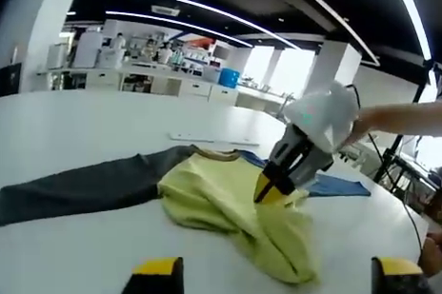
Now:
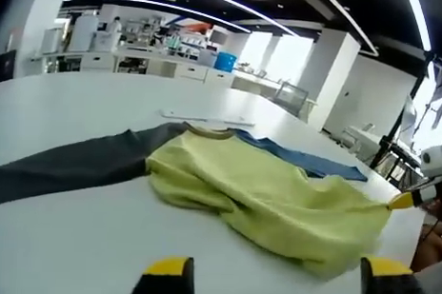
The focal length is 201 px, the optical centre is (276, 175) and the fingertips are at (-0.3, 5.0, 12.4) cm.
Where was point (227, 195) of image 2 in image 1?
[235, 218]
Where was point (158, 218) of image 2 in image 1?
[171, 240]
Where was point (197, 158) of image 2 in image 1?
[207, 181]
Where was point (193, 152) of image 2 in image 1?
[203, 176]
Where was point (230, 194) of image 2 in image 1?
[238, 217]
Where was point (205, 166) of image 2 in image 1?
[214, 190]
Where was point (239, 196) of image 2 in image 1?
[247, 218]
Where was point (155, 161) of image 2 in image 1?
[167, 185]
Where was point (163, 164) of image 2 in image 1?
[174, 188]
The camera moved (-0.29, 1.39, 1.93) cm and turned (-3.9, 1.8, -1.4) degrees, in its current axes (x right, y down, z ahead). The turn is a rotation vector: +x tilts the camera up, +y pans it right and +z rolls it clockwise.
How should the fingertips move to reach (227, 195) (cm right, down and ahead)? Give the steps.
Match in image 1: (235, 218)
Lens distortion: small
With the camera's turn undone = (235, 218) rotated by (3.9, -1.8, 1.4) degrees = (228, 203)
Shift in y = 203 − 195 = 8 px, too small to triangulate
Depth ≈ 25.5 cm
Right of the camera ≈ -6.4 cm
Down from the camera ≈ 2.5 cm
Offset = (right, down, depth) − fingertips = (-6.4, 2.5, 25.5) − (-0.3, 5.0, 12.4) = (-6.1, -2.5, 13.1) cm
Would closing now pinch that exact spot? no
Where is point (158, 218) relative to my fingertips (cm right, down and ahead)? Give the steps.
Match in image 1: (171, 240)
Lens distortion: too large to triangulate
Depth ≈ 19.7 cm
Right of the camera ≈ -13.4 cm
Down from the camera ≈ 4.8 cm
Offset = (right, down, depth) − fingertips = (-13.4, 4.8, 19.7) − (-0.3, 5.0, 12.4) = (-13.1, -0.2, 7.3) cm
Would closing now pinch that exact spot? no
